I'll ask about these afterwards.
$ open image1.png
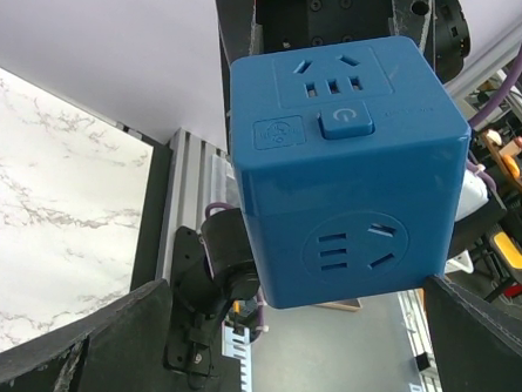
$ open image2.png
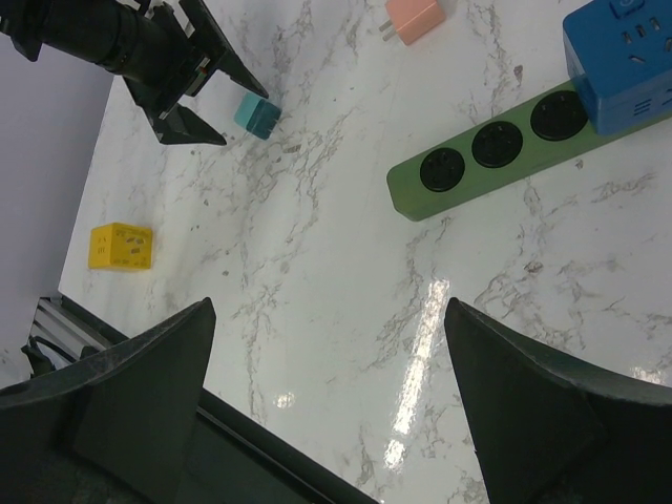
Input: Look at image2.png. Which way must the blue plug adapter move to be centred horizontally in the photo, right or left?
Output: Left.
